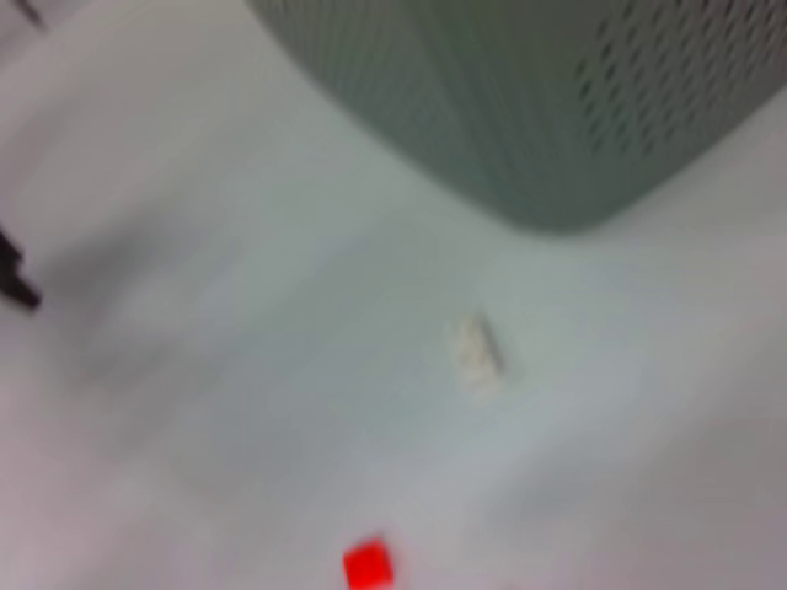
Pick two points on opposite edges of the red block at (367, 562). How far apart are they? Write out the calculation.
Physical size ≈ 2.0 cm
Edge pixels: (342, 562), (391, 562)
Size in pixels = 391 - 342 = 49 px
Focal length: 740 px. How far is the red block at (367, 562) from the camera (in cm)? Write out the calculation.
Distance = focal length · physical size / size in pixels = 740 · 2.0 / 49 = 30.2 cm
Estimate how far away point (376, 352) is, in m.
0.35
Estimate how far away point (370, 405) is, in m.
0.33
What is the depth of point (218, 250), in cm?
41.8
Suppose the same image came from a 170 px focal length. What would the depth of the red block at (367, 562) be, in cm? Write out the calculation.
Distance = focal length · physical size / size in pixels = 170 · 2.0 / 49 = 6.9 cm
